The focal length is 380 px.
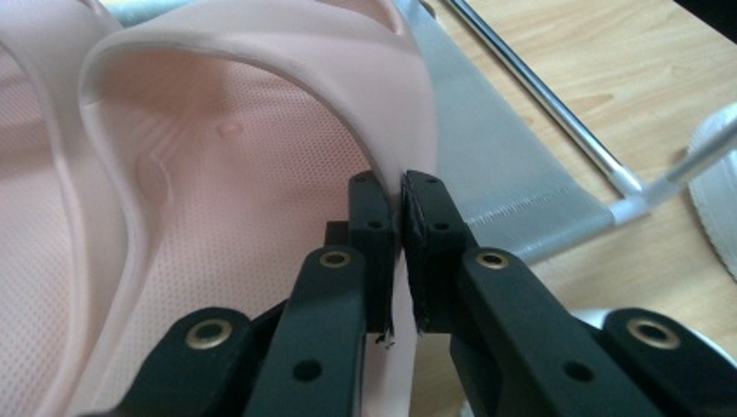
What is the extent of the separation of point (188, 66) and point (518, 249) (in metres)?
0.172

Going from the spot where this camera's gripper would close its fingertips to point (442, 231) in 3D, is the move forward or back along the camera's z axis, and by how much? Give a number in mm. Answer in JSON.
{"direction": "back", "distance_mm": 26}

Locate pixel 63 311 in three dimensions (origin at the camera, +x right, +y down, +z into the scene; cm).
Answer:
(-11.2, 3.8, 13.7)

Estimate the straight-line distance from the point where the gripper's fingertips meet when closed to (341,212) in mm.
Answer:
64

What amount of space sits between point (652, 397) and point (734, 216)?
20.4 centimetres

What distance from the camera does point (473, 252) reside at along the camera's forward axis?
0.079 m

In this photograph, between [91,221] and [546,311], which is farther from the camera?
[91,221]

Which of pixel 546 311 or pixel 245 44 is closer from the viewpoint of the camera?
pixel 546 311

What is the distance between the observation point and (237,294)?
14.8cm

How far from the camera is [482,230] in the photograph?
19.4cm

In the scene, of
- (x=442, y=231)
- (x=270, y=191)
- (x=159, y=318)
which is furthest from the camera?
(x=270, y=191)

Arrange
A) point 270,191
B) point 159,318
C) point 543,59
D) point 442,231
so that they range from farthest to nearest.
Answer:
point 543,59 > point 270,191 > point 159,318 > point 442,231

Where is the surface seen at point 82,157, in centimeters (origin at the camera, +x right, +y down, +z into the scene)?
(-11.6, -2.1, 15.2)

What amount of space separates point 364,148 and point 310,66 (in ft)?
0.083

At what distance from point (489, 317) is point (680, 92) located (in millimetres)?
315

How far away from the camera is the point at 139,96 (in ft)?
0.457

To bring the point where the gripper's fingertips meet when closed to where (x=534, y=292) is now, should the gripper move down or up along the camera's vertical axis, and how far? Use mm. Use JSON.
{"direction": "down", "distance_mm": 19}

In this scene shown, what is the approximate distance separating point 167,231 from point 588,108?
0.266 meters

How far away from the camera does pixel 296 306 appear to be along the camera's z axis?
2.50 inches

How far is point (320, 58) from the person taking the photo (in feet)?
0.340

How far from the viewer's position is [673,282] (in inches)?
7.49

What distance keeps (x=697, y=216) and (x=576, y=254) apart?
0.086 m

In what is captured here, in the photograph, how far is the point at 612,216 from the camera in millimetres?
198

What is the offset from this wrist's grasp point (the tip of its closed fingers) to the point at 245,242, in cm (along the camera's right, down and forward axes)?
(-5.8, 1.9, 5.5)

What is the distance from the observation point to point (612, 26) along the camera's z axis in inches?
12.27

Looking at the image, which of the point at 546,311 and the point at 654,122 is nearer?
the point at 546,311

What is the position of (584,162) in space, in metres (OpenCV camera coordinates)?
(0.131, -0.028, 0.227)
